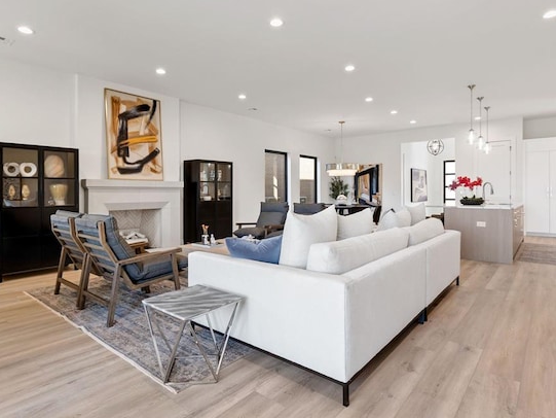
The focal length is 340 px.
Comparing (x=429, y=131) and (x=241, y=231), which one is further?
(x=429, y=131)

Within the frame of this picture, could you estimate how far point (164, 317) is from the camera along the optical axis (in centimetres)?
297

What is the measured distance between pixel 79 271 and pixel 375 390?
4.29 meters

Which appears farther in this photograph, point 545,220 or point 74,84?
point 545,220

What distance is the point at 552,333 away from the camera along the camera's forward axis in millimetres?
2832

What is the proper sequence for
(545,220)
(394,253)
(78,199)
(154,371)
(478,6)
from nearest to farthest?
(154,371), (394,253), (478,6), (78,199), (545,220)

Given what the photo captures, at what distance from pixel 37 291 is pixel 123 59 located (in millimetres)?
2979

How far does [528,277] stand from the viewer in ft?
14.9

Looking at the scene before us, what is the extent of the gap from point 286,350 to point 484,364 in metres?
1.32

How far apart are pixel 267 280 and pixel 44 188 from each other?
12.6 ft

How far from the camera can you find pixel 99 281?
4.10m

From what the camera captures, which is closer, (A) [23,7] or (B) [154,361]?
(B) [154,361]

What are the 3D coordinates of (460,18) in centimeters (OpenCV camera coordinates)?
(177, -186, 333)

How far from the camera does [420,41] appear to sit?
3863mm

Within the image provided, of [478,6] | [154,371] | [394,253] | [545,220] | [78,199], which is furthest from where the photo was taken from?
[545,220]

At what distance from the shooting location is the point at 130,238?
5.46 m

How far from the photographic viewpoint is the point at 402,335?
2.73 metres

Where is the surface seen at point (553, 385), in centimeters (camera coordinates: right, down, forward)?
(159, 102, 210)

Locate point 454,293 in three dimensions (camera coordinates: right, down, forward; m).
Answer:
(1.92, 0.92, 3.85)

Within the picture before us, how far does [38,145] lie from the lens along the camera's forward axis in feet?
14.2

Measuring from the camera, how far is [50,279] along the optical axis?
4235 mm

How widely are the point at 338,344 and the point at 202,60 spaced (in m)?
3.86

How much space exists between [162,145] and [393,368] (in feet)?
16.6
